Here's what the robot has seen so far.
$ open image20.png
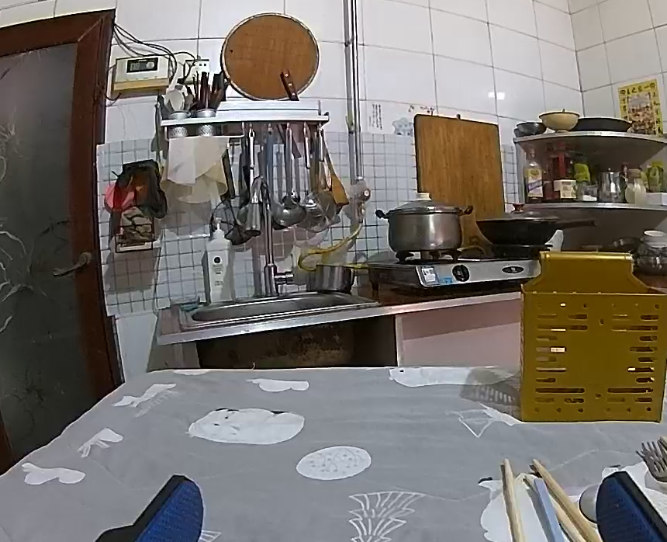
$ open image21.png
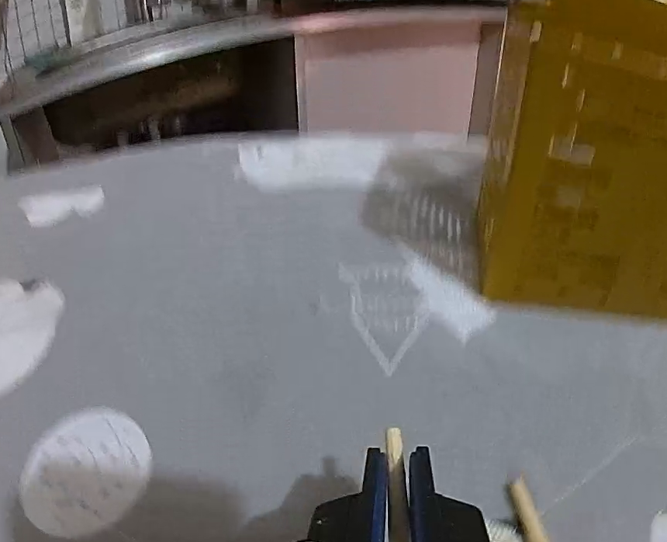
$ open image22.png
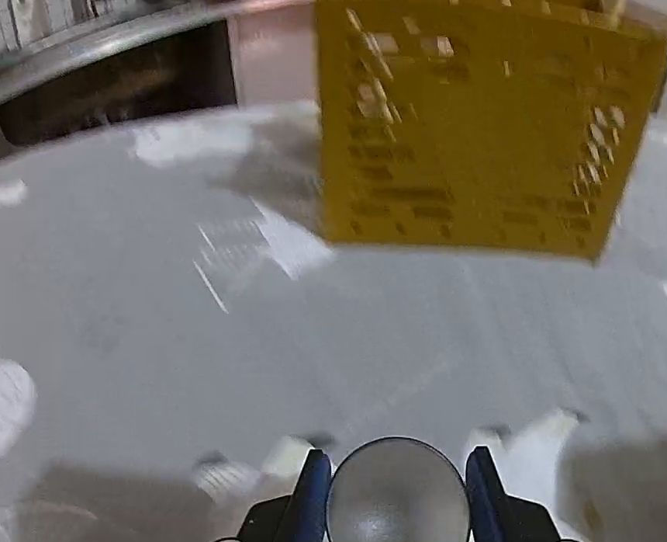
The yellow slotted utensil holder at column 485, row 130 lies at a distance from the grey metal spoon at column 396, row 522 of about 0.17 meters.
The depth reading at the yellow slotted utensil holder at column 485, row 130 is 0.20 meters.
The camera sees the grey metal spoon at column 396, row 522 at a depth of 0.10 meters.
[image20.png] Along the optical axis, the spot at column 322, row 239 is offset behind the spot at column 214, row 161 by 0.25 meters.
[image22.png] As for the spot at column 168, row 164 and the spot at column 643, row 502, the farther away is the spot at column 168, row 164.
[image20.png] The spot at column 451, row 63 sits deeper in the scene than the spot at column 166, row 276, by 0.36 meters.
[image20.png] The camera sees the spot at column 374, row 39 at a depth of 1.85 meters.
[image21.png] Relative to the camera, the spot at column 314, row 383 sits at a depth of 0.19 meters.
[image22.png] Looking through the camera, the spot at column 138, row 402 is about 0.18 meters away.
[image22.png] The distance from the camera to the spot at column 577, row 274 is 0.23 meters.
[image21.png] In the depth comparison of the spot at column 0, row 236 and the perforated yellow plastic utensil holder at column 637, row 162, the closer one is the perforated yellow plastic utensil holder at column 637, row 162.
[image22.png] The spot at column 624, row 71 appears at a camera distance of 0.17 meters.
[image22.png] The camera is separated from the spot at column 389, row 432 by 0.17 meters.
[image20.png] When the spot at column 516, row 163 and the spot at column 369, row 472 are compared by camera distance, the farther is the spot at column 516, row 163.
